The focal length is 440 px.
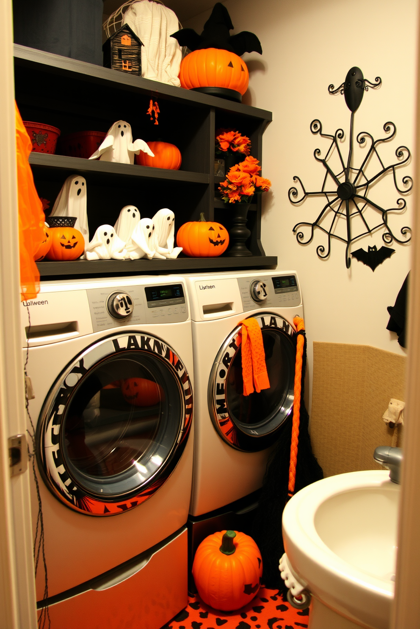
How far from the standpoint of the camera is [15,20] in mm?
1580

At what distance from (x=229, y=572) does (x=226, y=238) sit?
1279mm

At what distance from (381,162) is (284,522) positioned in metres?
1.37

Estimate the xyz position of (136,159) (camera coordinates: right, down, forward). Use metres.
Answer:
(-0.31, -0.66, 1.89)

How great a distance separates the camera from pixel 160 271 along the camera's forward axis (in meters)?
1.80

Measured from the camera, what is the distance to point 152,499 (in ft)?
4.70

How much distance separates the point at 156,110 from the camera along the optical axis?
1.71m

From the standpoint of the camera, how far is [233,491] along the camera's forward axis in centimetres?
174

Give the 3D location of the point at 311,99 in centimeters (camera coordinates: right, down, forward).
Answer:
(44, -93, 192)

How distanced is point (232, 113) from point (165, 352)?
1179mm

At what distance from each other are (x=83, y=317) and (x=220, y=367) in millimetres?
554

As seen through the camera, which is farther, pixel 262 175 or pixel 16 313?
pixel 262 175

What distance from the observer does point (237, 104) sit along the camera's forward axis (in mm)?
1935

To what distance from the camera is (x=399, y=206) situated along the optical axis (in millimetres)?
1668

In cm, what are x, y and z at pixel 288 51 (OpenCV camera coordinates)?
(35, -119, 199)

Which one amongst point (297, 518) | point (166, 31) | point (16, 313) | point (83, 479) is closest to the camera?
point (16, 313)

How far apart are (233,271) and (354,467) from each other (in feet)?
3.25

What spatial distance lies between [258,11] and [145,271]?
142 centimetres

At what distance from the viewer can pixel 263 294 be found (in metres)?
1.76

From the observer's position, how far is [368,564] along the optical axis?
3.67 feet

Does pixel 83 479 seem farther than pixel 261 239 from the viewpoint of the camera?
No

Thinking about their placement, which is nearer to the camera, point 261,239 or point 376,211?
point 376,211

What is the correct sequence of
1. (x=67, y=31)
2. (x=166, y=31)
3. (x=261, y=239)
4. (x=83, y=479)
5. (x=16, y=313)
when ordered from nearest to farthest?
(x=16, y=313) < (x=83, y=479) < (x=67, y=31) < (x=166, y=31) < (x=261, y=239)
